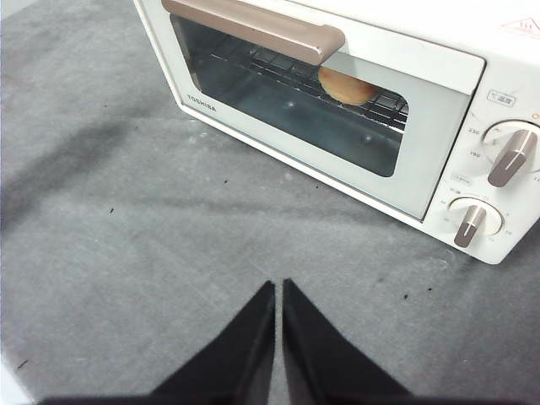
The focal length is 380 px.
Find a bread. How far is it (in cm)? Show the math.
Position in the image: (348, 93)
Edge pixels: (319, 79), (370, 98)
Apparent span = √((370 - 319)² + (98 - 79)²) = 54 px
Physical span ≈ 4.6 cm
Depth = focal length · physical span / apparent span = 380 · 4.6 / 54 = 32.4 cm
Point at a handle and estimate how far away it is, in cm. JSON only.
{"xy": [308, 42], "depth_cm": 22.8}
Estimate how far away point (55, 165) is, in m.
0.452
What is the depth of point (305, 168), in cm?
37.4
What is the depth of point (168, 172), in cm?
43.0
